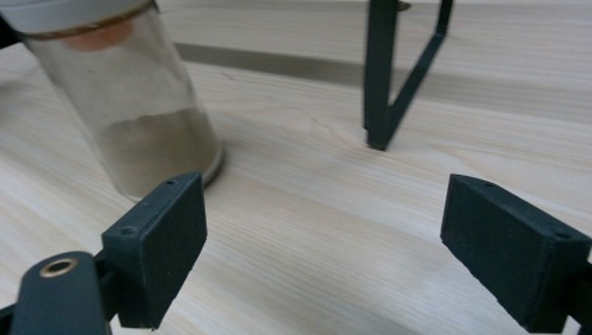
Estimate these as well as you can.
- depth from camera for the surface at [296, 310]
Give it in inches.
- Approximately 3.0 in.
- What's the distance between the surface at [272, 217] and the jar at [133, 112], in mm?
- Approximately 52 mm.
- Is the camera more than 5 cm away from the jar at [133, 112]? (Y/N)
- Y.
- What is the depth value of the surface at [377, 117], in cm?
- Approximately 10.5 cm.
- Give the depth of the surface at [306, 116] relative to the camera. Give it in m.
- Approximately 0.139 m.
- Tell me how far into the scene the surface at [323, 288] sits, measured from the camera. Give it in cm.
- Approximately 8.0 cm.
